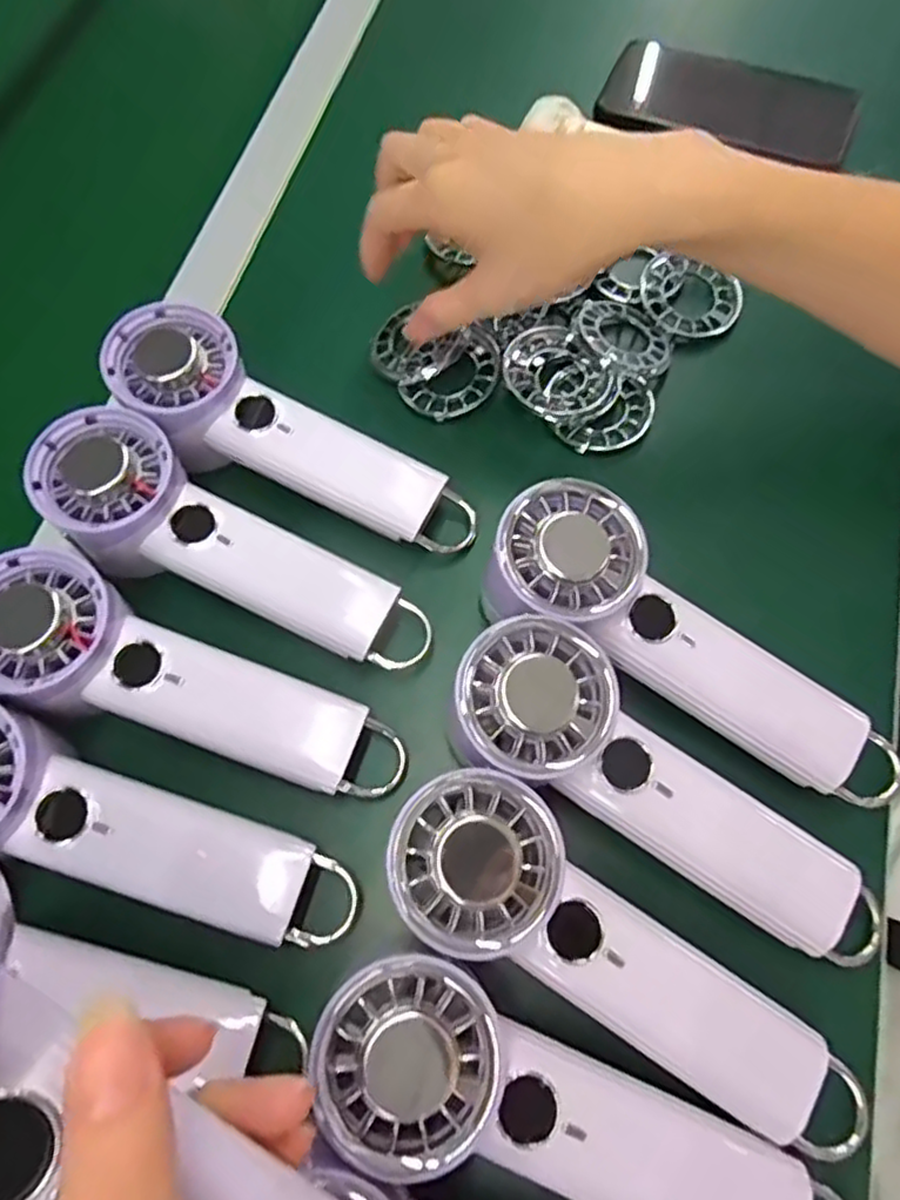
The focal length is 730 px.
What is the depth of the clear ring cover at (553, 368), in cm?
38.7
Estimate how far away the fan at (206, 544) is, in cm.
34.7
